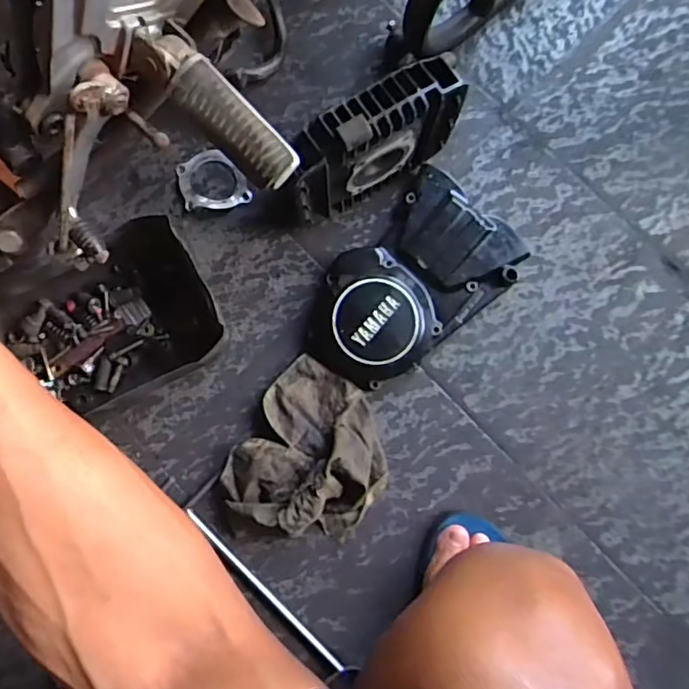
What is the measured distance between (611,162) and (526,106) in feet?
0.397

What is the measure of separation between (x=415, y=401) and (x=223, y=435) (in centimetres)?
22.5

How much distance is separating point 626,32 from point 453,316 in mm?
421

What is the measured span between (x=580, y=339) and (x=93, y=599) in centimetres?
57.4

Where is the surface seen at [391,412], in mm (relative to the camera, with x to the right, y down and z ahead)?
(52, 76, 670)

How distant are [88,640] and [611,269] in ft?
2.069

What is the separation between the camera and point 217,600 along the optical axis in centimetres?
29.7

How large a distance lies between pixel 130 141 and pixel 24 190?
1.120ft

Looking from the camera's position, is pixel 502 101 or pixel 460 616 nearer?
pixel 460 616

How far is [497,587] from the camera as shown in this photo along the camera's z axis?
0.278 m

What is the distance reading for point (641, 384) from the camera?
68.0 centimetres

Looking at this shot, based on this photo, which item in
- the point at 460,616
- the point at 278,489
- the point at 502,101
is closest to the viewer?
the point at 460,616

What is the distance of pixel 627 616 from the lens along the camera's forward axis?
2.219ft

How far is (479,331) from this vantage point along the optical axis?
678mm

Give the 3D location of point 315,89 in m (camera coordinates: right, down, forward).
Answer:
(-0.036, -0.315, 0.675)

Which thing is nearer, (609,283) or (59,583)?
(59,583)

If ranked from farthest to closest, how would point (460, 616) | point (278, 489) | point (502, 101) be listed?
1. point (502, 101)
2. point (278, 489)
3. point (460, 616)

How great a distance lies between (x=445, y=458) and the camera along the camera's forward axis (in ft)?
2.205

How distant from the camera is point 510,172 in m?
0.682

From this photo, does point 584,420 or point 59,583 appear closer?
point 59,583

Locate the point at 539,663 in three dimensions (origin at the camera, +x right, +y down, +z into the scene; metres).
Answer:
(0.079, 0.130, 0.255)

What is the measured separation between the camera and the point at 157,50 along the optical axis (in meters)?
0.320

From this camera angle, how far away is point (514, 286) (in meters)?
0.683
